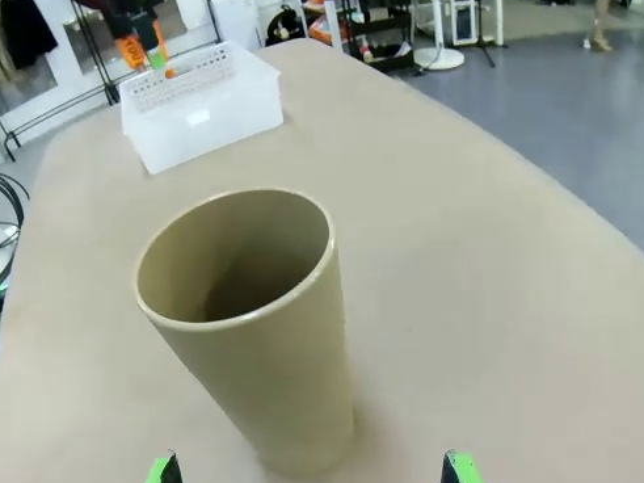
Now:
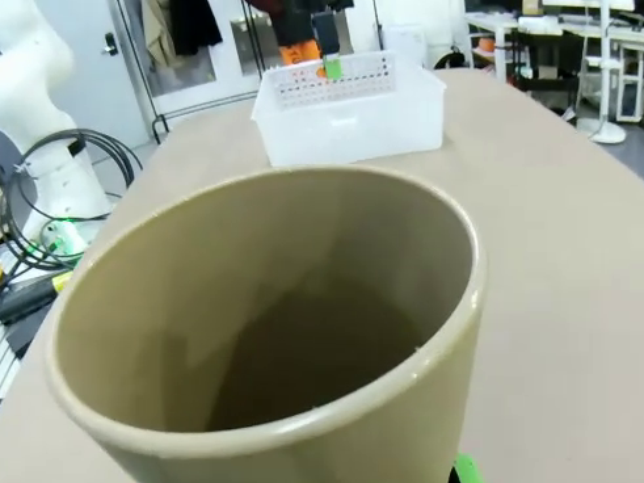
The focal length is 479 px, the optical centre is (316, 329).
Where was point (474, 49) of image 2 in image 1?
[304, 4]
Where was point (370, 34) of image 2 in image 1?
[200, 7]
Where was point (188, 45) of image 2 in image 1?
[26, 57]
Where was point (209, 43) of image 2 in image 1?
[45, 51]
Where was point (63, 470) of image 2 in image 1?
[62, 442]
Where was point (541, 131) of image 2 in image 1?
[366, 90]
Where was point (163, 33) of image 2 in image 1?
[0, 50]
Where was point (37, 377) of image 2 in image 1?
[10, 386]
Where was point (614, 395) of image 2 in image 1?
[440, 282]
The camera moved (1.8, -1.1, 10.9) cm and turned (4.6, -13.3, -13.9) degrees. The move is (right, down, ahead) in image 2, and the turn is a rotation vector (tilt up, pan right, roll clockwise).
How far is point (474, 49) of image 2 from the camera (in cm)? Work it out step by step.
Same point in image 1: (304, 4)
Lens distortion: too large to triangulate
Depth by eye ≈ 263.7 cm
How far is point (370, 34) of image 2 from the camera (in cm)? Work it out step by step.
Same point in image 1: (200, 7)
Lens distortion: too large to triangulate
Depth by eye ≈ 334.1 cm
